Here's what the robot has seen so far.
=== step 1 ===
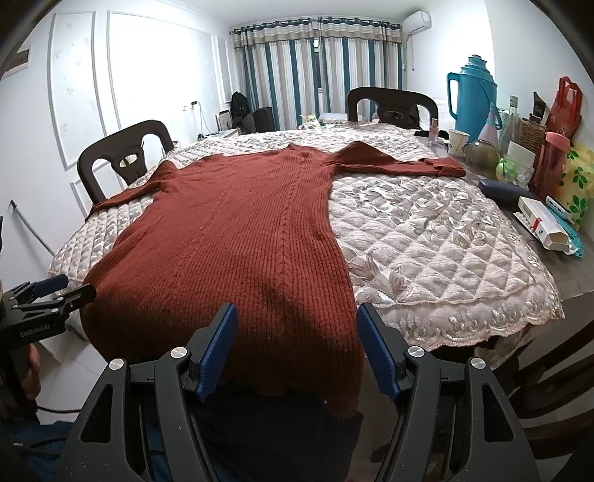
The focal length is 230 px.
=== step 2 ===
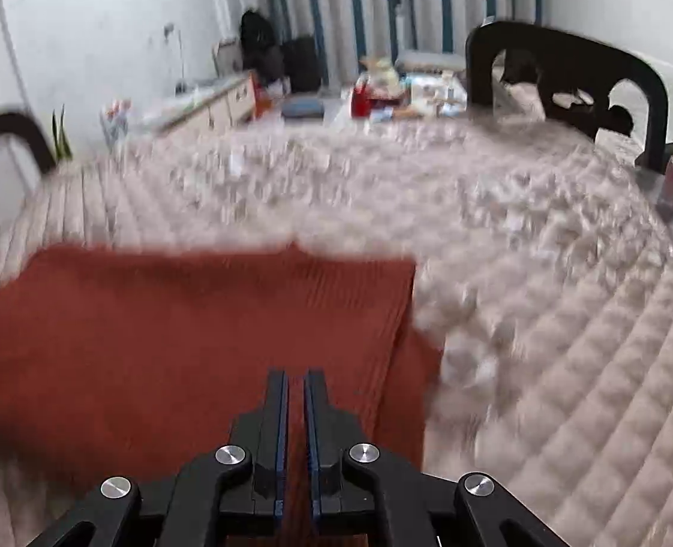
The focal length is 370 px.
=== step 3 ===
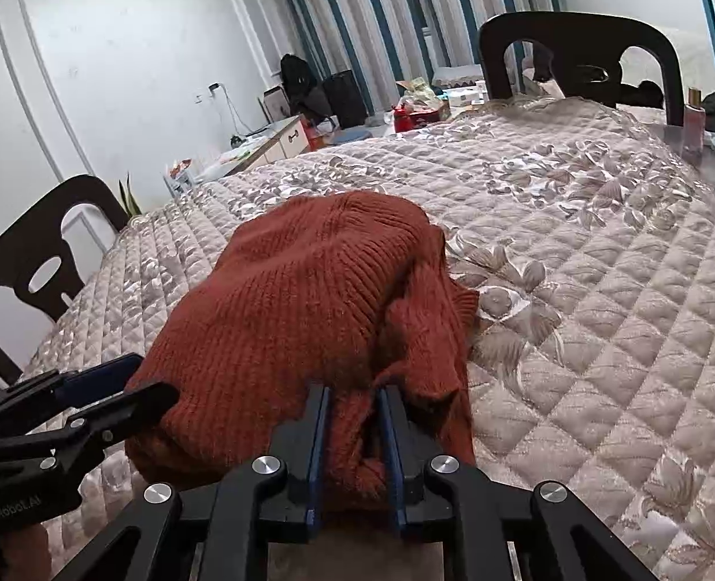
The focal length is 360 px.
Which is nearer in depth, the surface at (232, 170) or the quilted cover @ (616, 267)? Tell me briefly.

I'd say the quilted cover @ (616, 267).

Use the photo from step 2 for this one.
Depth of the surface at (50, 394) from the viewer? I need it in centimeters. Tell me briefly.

13.3 centimeters, roughly.

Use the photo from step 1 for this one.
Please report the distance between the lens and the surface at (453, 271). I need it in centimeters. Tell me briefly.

The surface at (453, 271) sits about 18.5 centimeters away.

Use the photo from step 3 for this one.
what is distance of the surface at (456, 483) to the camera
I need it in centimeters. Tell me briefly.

It's roughly 6.9 centimeters from the lens.

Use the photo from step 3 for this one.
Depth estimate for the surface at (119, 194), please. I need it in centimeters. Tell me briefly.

Somewhere near 152.9 centimeters.

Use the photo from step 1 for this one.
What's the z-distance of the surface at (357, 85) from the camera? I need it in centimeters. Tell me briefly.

340.8 centimeters or so.

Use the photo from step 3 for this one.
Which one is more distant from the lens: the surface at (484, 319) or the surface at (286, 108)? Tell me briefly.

Farther: the surface at (286, 108)

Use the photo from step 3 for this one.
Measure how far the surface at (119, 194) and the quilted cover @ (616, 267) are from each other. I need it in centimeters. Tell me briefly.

Roughly 201.6 centimeters in a straight line.

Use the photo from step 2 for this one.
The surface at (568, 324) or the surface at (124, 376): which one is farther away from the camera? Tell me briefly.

The surface at (568, 324), it's more distant.

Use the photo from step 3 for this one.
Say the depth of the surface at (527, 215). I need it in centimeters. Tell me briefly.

It's about 26.3 centimeters away.

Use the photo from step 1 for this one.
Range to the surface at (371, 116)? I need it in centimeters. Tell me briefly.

The surface at (371, 116) sits about 367.5 centimeters away.

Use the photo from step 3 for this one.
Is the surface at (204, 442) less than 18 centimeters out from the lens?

Yes.

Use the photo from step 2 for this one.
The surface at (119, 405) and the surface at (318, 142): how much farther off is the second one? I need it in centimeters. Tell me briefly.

Something like 32.5 centimeters.

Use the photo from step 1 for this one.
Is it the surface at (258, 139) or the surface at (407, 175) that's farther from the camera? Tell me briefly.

The surface at (258, 139) is more distant.

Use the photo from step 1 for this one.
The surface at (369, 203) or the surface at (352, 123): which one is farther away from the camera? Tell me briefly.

The surface at (352, 123) is the farther one.

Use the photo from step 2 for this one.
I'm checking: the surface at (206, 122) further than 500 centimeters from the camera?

No.

